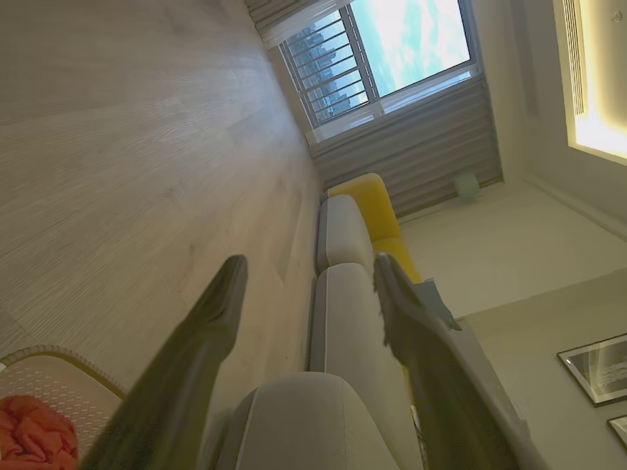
- Can you tell if the spot at x=275, y=219 is closer to the camera than the spot at x=40, y=383? True or false?
- False
- Can you tell if the spot at x=575, y=449 is closer to the camera than the spot at x=580, y=89? True or false?
- True
- Can you tell if the spot at x=164, y=304 is closer to the camera than the spot at x=618, y=151? True or false?
- True
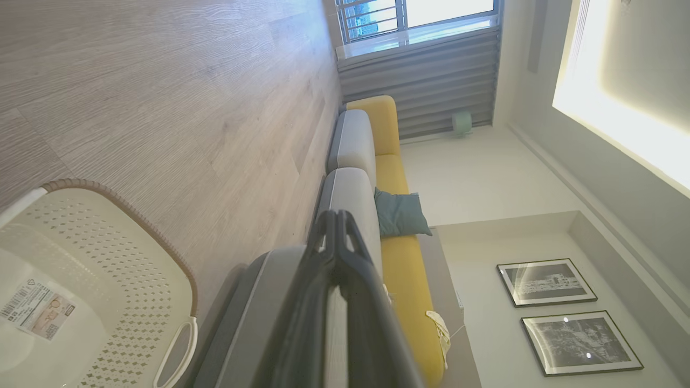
- Can you tell if the spot at x=97, y=126 is closer to the camera than the spot at x=381, y=115? True or false?
- True
- Can you tell if the spot at x=188, y=105 is closer to the camera than the spot at x=594, y=65? True or false?
- True
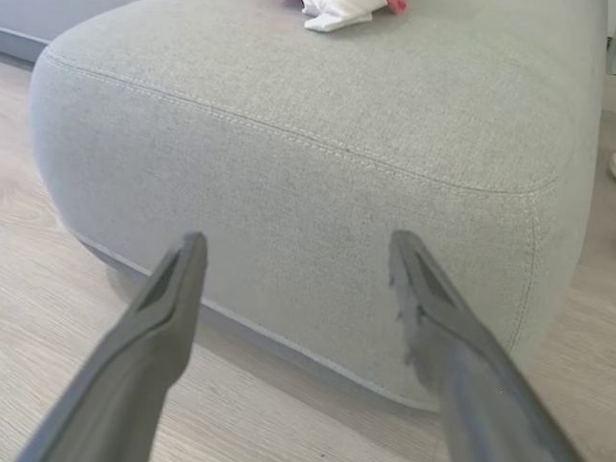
- Can you tell if the spot at x=21, y=59 is closer to the camera than the spot at x=461, y=83? True or false?
- False
- Can you tell if the spot at x=19, y=23 is closer to the camera than the spot at x=269, y=117? True or false?
- False
